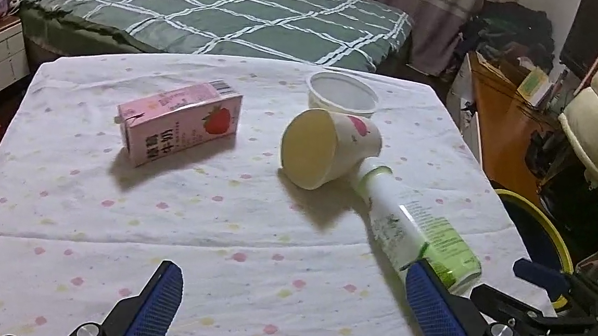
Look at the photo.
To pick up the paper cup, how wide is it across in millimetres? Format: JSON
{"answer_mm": 96}
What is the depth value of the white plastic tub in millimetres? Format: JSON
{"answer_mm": 386}
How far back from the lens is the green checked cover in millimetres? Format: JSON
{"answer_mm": 1207}
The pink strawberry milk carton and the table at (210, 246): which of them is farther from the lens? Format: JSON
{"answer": "pink strawberry milk carton"}
